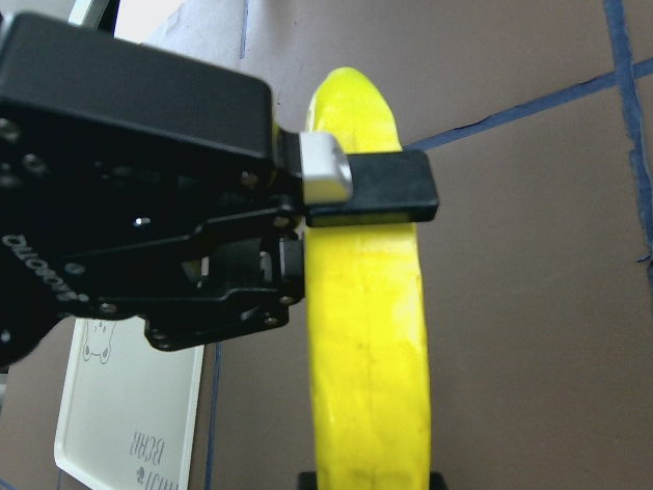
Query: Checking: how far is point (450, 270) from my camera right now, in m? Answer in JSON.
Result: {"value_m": 0.337}
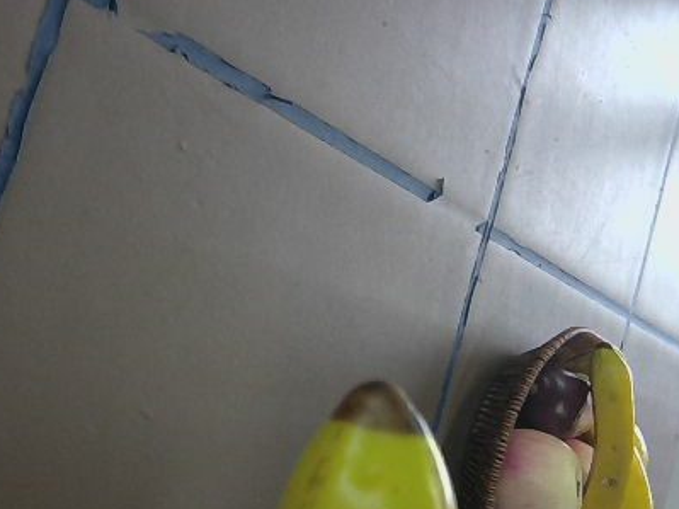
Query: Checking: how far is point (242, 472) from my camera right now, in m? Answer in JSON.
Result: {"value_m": 0.423}
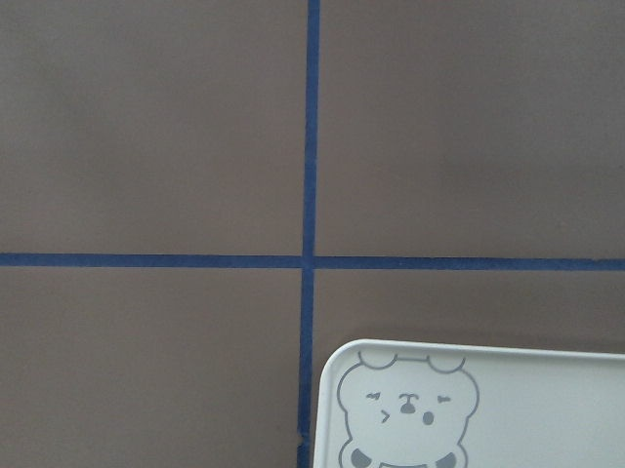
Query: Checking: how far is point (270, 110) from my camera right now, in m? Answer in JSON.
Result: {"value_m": 0.365}
